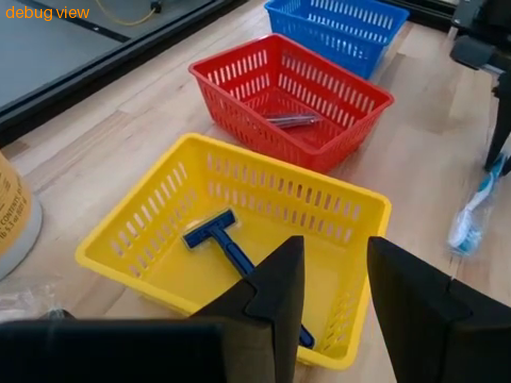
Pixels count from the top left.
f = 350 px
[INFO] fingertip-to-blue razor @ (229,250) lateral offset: left: 2.5 inches
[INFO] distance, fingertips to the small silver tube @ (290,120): 9.9 inches
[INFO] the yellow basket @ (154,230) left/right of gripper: left
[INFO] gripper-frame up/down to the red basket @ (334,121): up: 0.2 inches
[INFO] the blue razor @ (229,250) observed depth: 9.2 inches
